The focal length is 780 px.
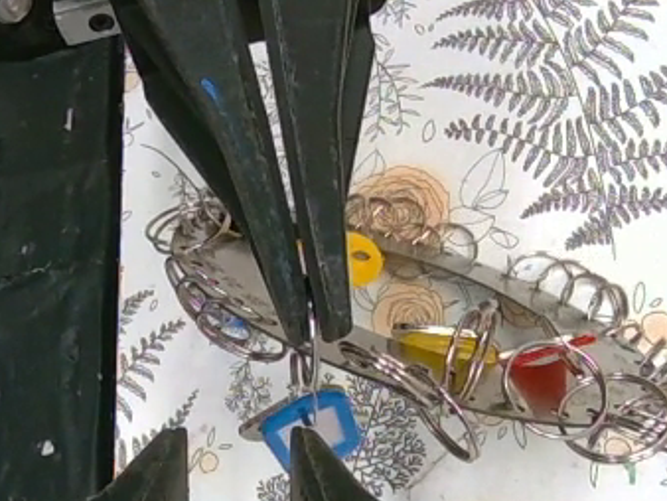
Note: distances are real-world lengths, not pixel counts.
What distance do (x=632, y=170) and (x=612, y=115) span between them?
2.3 cm

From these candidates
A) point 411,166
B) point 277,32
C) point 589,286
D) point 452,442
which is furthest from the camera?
point 411,166

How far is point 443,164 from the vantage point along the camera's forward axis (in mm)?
305

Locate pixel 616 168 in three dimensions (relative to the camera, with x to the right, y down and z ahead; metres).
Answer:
(0.099, -0.028, 0.292)

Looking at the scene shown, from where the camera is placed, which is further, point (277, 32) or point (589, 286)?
point (589, 286)

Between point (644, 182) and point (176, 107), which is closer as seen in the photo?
point (176, 107)

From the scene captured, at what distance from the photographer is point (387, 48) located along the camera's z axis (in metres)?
0.329

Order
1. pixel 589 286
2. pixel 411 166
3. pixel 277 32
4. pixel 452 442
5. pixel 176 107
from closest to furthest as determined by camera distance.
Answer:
pixel 277 32
pixel 176 107
pixel 452 442
pixel 589 286
pixel 411 166

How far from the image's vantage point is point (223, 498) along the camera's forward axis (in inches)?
10.67

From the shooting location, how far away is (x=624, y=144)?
29.5 centimetres

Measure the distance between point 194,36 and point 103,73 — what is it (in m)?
0.243

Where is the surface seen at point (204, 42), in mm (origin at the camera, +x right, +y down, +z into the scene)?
(-22, -34, 131)

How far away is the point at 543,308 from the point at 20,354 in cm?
20.6

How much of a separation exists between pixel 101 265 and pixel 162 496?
0.228 meters

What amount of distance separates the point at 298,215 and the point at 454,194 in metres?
0.166

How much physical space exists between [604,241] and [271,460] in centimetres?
14.0

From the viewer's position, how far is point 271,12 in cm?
13.1

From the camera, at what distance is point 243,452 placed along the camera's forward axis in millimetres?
276

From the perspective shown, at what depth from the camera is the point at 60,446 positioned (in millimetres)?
292

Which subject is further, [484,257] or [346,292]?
[484,257]

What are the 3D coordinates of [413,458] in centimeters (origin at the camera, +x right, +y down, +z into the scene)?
(2.7, 7.2, 26.5)

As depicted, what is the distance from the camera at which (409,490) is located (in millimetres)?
262

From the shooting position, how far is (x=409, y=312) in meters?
0.286
